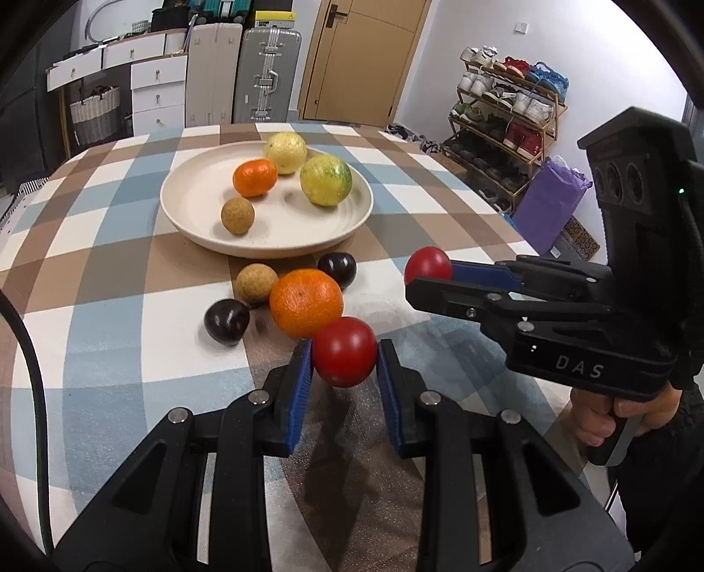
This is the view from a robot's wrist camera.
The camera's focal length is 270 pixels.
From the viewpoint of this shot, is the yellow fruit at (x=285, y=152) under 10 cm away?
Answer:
No.
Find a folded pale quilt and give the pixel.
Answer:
I don't see any folded pale quilt in this image.
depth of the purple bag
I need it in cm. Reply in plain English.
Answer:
The purple bag sits about 114.6 cm away.
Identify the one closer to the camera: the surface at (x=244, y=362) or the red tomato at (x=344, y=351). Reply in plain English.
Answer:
The red tomato at (x=344, y=351) is closer to the camera.
